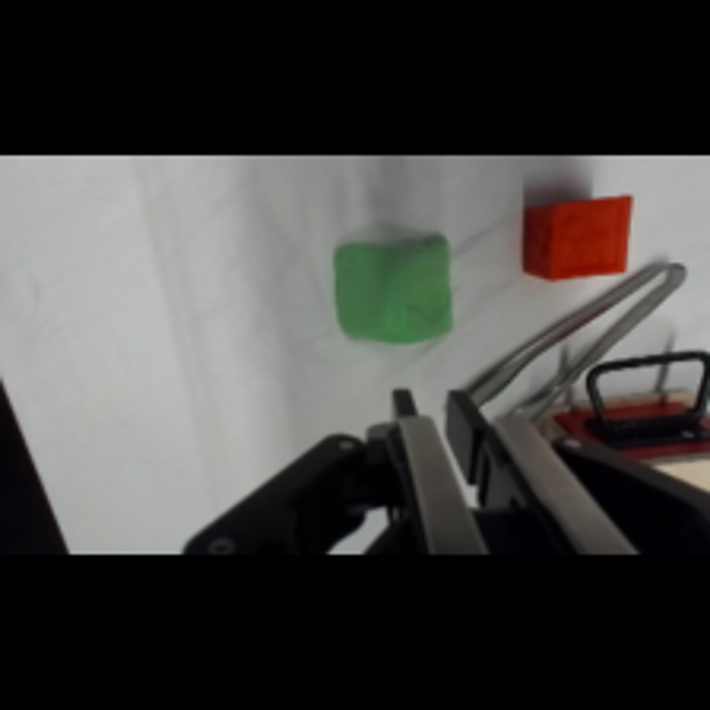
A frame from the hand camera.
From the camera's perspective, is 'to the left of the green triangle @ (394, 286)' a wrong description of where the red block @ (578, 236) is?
yes
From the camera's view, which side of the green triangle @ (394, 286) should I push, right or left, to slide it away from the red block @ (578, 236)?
right
